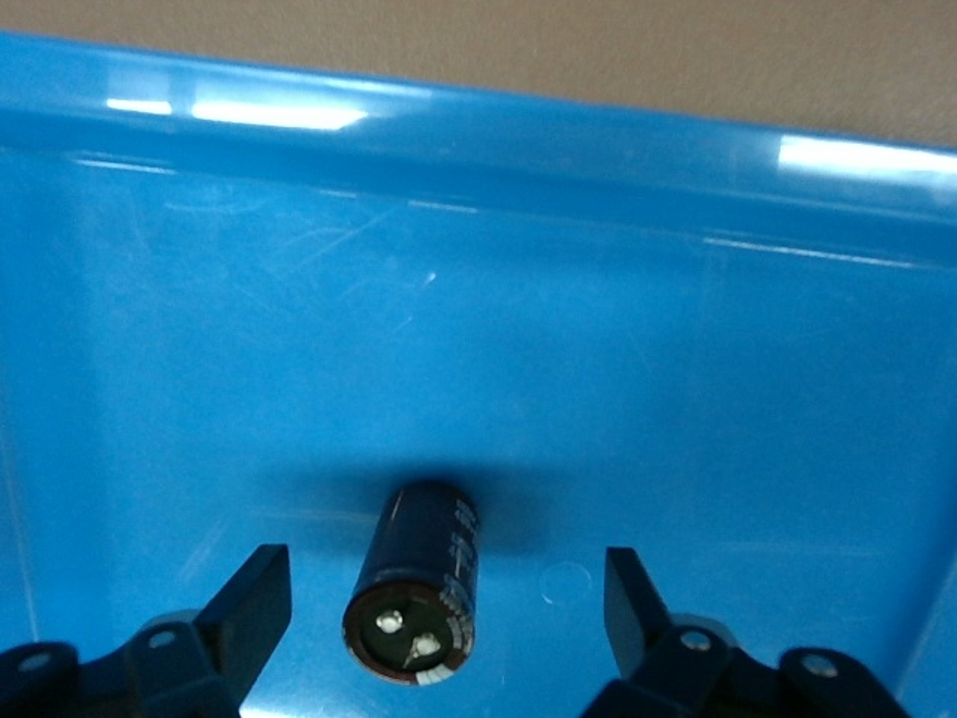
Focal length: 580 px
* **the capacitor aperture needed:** 3 centimeters
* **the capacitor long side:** 5 centimeters
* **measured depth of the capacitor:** 13 centimeters
